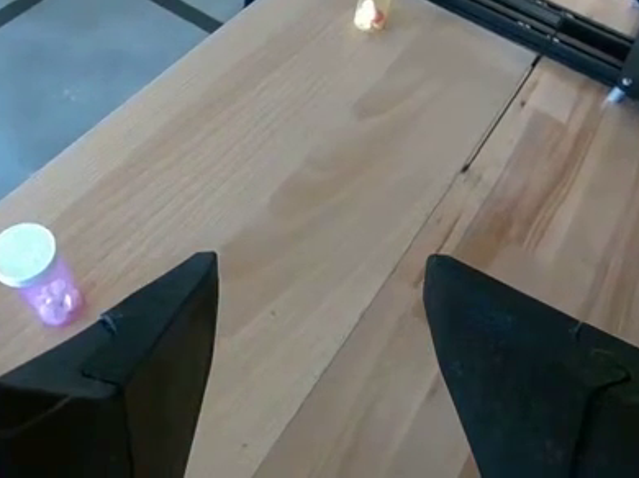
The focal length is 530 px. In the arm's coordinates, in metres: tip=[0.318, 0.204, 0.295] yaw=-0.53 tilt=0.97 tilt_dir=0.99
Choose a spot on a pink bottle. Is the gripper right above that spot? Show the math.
Pink bottle: at (36, 274)
Where the gripper would land: (284, 434)
Offset right in the picture ≈ -0.102 m
Offset up in the picture ≈ 0.047 m
Picture right, in the arm's axes = (cos(yaw), sin(yaw)) = (cos(-0.53), sin(-0.53)) = (0.863, -0.506)
Picture up, in the arm's axes = (-sin(yaw), cos(yaw)) = (0.506, 0.863)
Move = offset right · picture right + offset up · picture up = -0.102 · (0.863, -0.506) + 0.047 · (0.506, 0.863) = (-0.064, 0.092) m
Goal = tip + move = (0.318, 0.204) + (-0.064, 0.092) = (0.254, 0.296) m
Distance to move = √((-0.064)² + 0.092²) = 0.112 m
Lined up (within 0.02 m)? 0.112 ≥ 0.02, so no
